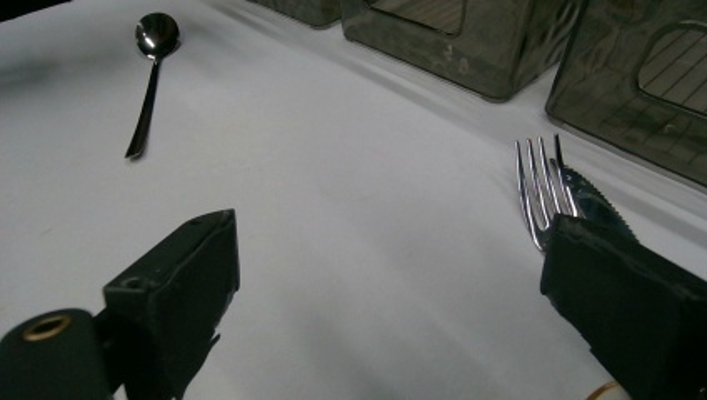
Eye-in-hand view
Give me the depth of the point at (230, 350). Roughly is fine. Answer in a sentence. The z-distance from the camera to the point at (230, 350) is 14 cm.
Out of the point at (452, 37) and the fork @ (539, 189), which is closer in? Answer in a sentence. Between the point at (452, 37) and the fork @ (539, 189), the one that comes first in depth is the fork @ (539, 189).
farther from camera: the point at (534, 200) than the point at (17, 160)? (Y/N) N
Which is nearer in depth, the point at (174, 22) or the point at (307, 119)? Answer in a sentence. Checking the point at (174, 22) against the point at (307, 119), the one with less depth is the point at (307, 119).
Quick one: depth of the point at (511, 160)? Roughly is fine. Answer in a sentence. The distance between the camera and the point at (511, 160) comes out to 18 cm.
